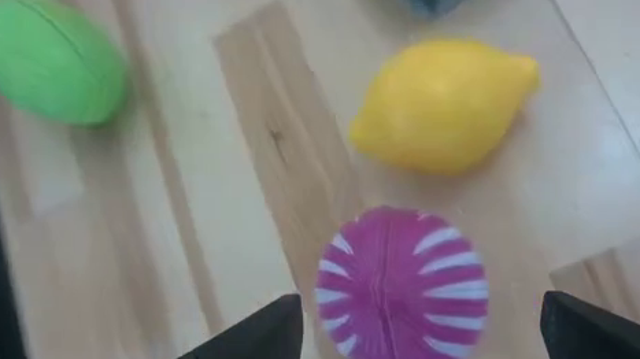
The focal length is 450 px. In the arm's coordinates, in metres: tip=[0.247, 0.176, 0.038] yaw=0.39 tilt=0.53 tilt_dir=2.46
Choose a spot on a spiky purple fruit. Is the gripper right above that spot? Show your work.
Spiky purple fruit: pixel (402, 295)
Going straight down, the gripper lands at: (433, 304)
Gap right in the image ≈ -0.008 m
Gap up in the image ≈ 0.003 m
Image right, in the arm's axes = (cos(yaw), sin(yaw)) = (cos(0.39), sin(0.39)) = (0.925, 0.380)
Image up, in the arm's axes = (-sin(yaw), cos(yaw)) = (-0.380, 0.925)
Move = gap right · image right + gap up · image up = -0.008 · (0.925, 0.380) + 0.003 · (-0.380, 0.925) = (-0.009, 0.000) m
Target = tip + move = (0.247, 0.176) + (-0.009, 0.000) = (0.238, 0.176) m
Length of the move = √((-0.009)² + 0.000²) = 0.009 m
Lined up (within 0.02 m)? 0.009 < 0.02, so yes
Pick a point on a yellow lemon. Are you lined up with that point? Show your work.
Yellow lemon: pixel (444, 103)
Going straight down, the gripper lands at: (433, 304)
Gap right in the image ≈ 0.004 m
Gap up in the image ≈ 0.059 m
Image right, in the arm's axes = (cos(yaw), sin(yaw)) = (cos(0.39), sin(0.39)) = (0.925, 0.380)
Image up, in the arm's axes = (-sin(yaw), cos(yaw)) = (-0.380, 0.925)
Move = gap right · image right + gap up · image up = 0.004 · (0.925, 0.380) + 0.059 · (-0.380, 0.925) = (-0.019, 0.056) m
Target = tip + move = (0.247, 0.176) + (-0.019, 0.056) = (0.228, 0.232) m
Length of the move = √((-0.019)² + 0.056²) = 0.059 m
Lined up (within 0.02 m)? 0.059 ≥ 0.02, so no
